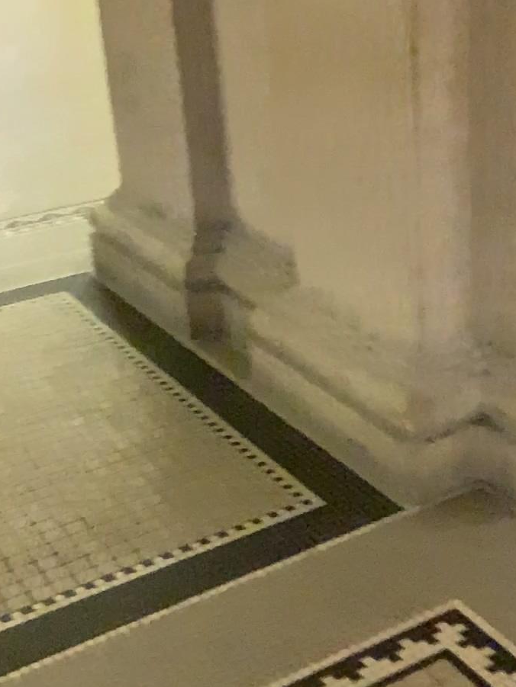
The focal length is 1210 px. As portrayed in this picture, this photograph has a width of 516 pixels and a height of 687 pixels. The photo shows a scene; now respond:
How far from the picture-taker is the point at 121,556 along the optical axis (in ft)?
8.01

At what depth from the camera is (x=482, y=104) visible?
2389 mm

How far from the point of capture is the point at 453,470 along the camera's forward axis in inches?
99.5

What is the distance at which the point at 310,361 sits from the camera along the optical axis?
2790 mm

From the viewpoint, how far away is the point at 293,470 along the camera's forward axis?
2.70 meters

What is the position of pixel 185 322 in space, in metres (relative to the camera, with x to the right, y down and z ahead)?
(-0.20, -0.06, 3.36)

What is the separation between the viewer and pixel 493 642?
209 cm

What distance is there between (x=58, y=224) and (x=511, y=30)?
2.48m

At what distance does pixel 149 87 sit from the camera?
10.9ft

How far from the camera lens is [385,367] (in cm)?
255

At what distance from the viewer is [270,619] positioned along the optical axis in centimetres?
221

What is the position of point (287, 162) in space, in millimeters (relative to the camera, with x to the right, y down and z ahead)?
(69, -427, 2831)

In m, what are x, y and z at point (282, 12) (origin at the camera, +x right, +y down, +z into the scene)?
(0.05, -0.74, 2.68)
